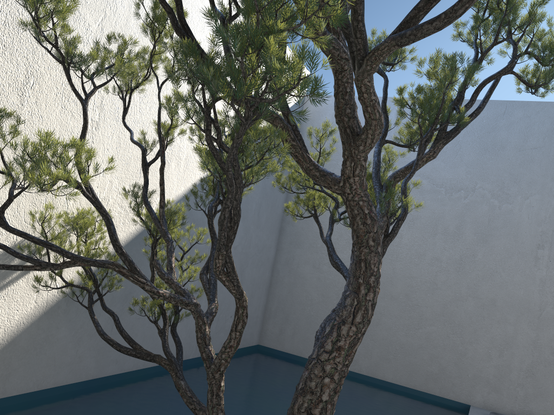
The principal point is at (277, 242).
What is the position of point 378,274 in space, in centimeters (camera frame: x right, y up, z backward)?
(38, -12, -181)

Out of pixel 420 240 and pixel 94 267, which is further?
pixel 420 240

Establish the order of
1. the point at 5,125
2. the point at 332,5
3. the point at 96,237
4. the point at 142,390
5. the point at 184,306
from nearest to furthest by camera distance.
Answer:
the point at 332,5 → the point at 184,306 → the point at 5,125 → the point at 96,237 → the point at 142,390

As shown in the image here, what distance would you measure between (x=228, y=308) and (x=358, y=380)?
142 centimetres

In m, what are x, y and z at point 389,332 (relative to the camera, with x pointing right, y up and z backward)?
(1.08, -0.86, -4.57)

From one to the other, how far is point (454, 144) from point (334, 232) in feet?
4.67

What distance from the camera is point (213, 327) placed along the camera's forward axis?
4251 mm

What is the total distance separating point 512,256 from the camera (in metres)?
4.20

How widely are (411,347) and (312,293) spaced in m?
1.11

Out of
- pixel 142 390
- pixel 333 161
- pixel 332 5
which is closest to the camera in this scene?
pixel 332 5

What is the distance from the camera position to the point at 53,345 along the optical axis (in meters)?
2.72

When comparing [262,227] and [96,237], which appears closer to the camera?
[96,237]

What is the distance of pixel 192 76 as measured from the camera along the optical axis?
1532 millimetres

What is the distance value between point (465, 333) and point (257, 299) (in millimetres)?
2012

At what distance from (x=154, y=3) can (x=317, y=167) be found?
1.13m

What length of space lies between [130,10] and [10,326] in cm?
191

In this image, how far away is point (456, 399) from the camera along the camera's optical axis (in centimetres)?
427

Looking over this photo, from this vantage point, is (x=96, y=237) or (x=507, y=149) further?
(x=507, y=149)

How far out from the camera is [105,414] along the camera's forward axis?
8.67ft

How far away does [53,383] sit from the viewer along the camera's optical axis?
2768 millimetres

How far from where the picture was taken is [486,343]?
4217 millimetres

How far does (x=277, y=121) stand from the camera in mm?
1838

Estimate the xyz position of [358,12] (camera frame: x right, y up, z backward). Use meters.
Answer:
(0.20, 0.55, -1.14)
